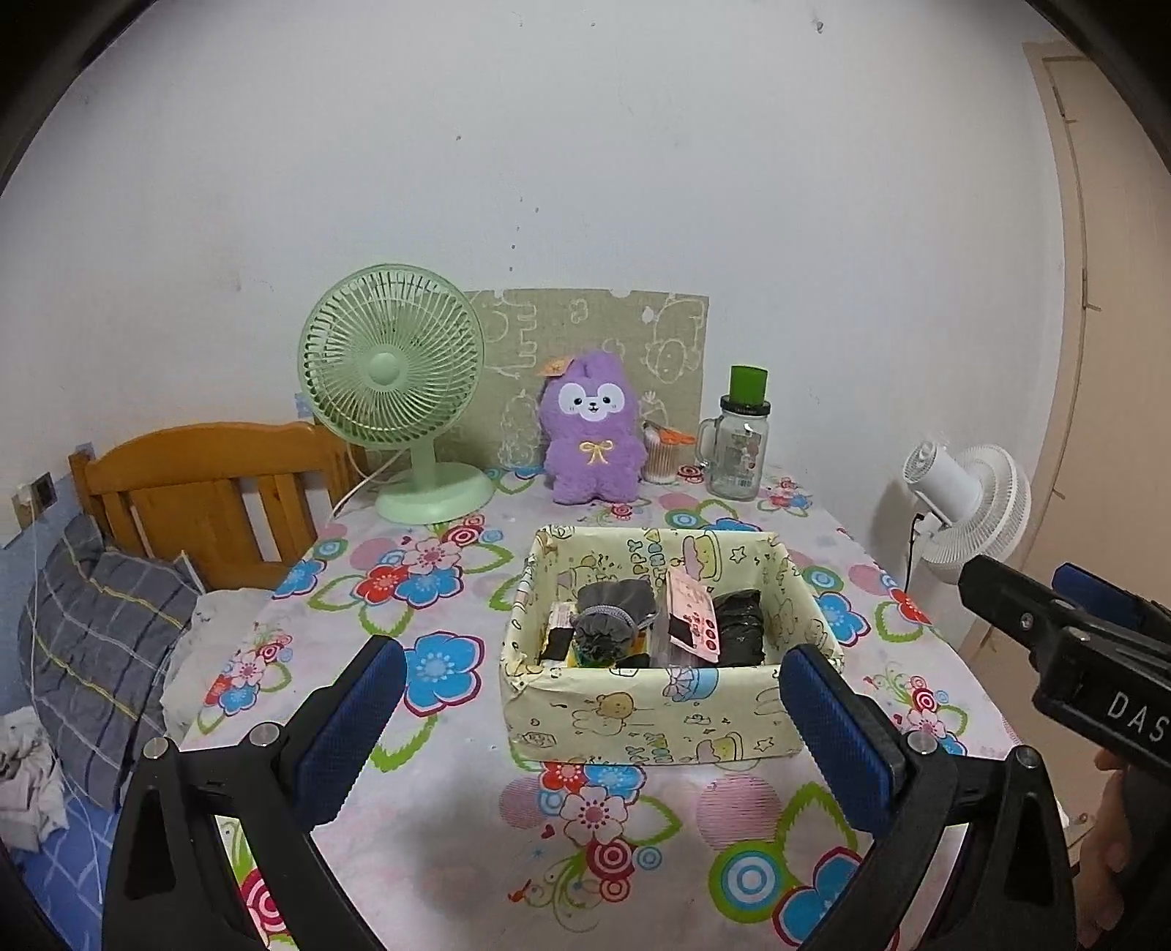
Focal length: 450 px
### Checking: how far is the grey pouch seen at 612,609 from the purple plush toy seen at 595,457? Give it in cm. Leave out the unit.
33

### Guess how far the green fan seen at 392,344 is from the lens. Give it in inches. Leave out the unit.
16

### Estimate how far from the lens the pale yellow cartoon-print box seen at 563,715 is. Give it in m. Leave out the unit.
0.23

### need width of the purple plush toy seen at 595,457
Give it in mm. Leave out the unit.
121

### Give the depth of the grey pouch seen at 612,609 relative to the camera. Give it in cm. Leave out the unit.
29

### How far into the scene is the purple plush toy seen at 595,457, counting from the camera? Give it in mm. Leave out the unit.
596

